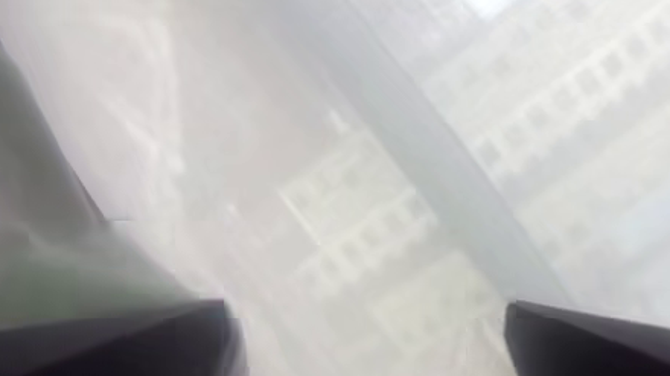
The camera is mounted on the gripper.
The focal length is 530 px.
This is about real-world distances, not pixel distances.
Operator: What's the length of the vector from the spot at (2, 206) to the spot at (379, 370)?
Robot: Approx. 0.428 m.
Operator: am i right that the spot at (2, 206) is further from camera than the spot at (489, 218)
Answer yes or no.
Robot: No.
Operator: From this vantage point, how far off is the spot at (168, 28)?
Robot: Approx. 0.561 m.
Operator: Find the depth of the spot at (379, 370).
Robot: Approx. 0.563 m.
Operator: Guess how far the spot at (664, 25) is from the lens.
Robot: Approx. 0.395 m.
